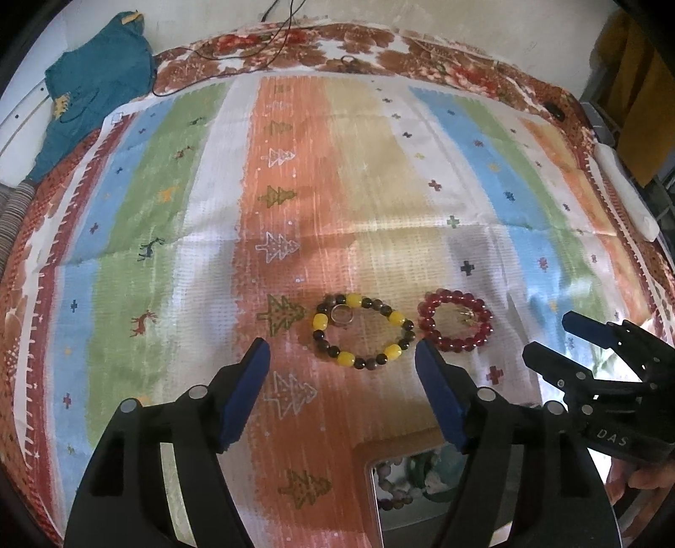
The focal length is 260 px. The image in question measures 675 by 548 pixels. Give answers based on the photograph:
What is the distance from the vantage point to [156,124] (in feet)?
1.053

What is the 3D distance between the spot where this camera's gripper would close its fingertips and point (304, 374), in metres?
0.084

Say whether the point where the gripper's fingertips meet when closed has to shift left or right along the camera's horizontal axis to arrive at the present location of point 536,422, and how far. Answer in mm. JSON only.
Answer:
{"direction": "right", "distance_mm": 67}

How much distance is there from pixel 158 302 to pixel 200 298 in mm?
47

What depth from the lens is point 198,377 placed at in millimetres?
180

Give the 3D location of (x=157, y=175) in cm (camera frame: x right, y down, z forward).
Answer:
(-25.3, -14.0, 26.7)

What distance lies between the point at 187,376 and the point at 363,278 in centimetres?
18.0

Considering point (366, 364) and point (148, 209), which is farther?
point (148, 209)

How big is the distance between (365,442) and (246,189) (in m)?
0.280

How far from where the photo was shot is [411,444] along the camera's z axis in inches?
5.66

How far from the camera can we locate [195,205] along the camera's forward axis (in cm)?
25.0

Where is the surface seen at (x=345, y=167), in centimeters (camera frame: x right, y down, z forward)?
(0.4, -13.6, 29.8)

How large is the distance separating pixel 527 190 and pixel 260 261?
425 mm

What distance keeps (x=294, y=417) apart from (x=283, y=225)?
0.179m

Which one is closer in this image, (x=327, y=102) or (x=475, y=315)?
(x=475, y=315)

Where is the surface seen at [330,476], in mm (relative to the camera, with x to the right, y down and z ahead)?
(-9, 157, 160)

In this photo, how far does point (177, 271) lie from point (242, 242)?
0.237 ft

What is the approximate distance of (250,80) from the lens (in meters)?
0.386

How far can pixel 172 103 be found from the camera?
0.352 meters

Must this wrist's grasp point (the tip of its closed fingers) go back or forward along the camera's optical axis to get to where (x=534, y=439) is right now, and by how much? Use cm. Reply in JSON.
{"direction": "back", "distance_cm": 7.4}

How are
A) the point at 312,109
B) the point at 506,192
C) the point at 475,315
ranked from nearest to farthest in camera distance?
1. the point at 475,315
2. the point at 506,192
3. the point at 312,109

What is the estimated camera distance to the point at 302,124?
0.330 metres

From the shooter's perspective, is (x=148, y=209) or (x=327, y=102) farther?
(x=327, y=102)

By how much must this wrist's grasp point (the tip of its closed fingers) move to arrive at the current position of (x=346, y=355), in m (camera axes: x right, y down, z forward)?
(0.004, 0.028, 0.073)

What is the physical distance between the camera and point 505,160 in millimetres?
366

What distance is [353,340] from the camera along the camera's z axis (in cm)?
21.4

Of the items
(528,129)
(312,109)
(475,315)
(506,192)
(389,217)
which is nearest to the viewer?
(475,315)
